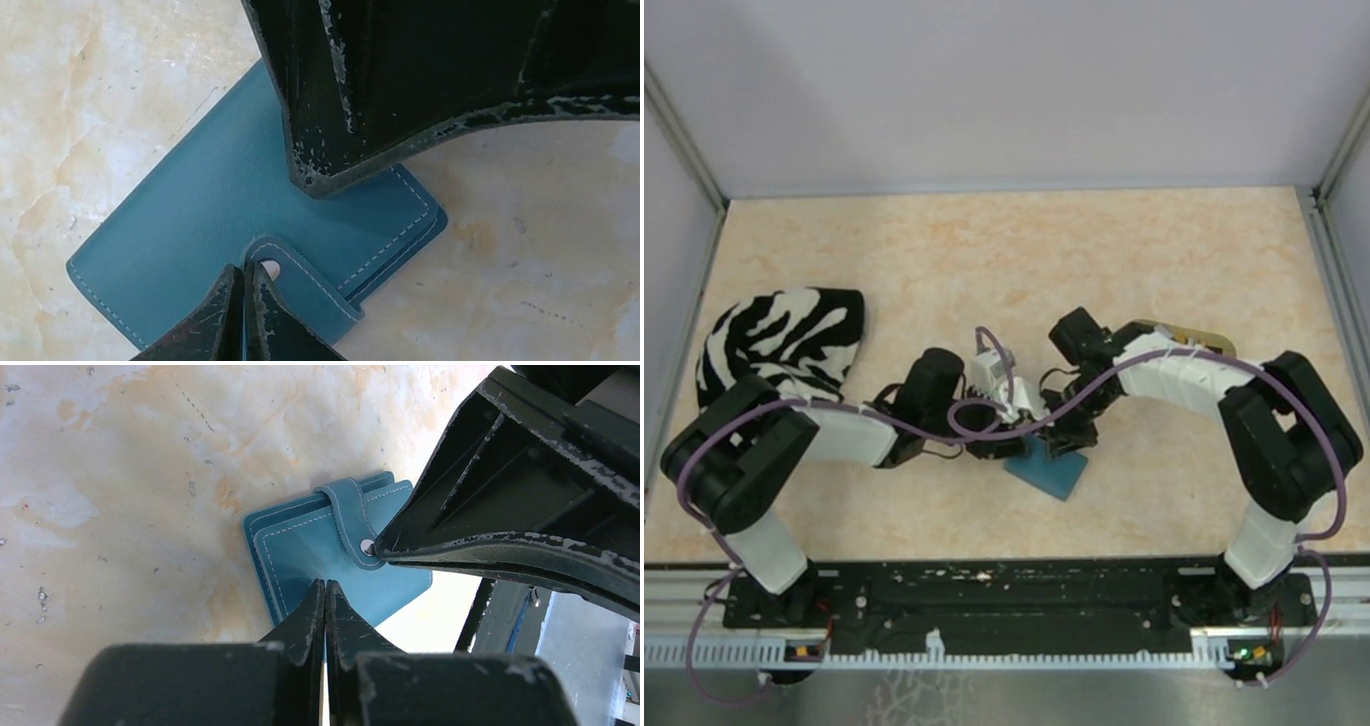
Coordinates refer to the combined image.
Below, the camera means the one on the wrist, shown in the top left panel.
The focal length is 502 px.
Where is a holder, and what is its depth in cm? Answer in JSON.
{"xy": [195, 221], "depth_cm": 16.2}
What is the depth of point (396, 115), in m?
0.101
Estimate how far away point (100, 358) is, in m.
0.190
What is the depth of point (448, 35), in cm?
8.2
